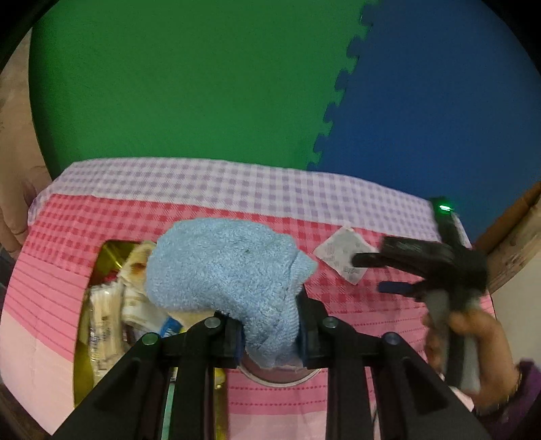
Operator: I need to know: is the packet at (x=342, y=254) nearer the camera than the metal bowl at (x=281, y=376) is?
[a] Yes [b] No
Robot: b
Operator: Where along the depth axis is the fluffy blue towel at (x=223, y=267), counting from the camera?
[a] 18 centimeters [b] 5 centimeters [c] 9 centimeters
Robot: c
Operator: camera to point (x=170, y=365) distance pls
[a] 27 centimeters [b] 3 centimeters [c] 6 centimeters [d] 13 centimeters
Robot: c
